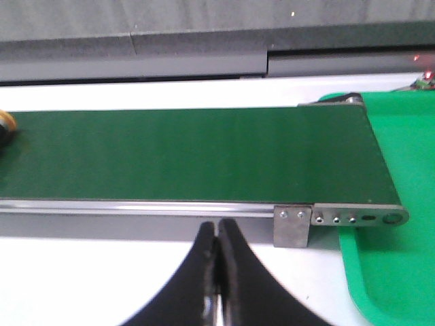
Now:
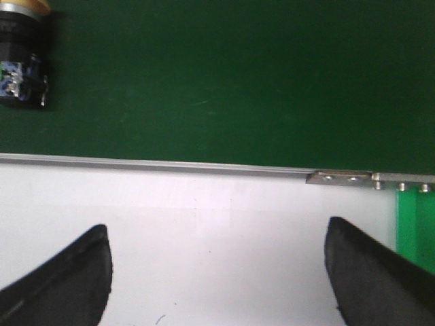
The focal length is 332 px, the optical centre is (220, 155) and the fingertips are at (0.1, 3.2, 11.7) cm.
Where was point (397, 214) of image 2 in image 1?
[343, 263]
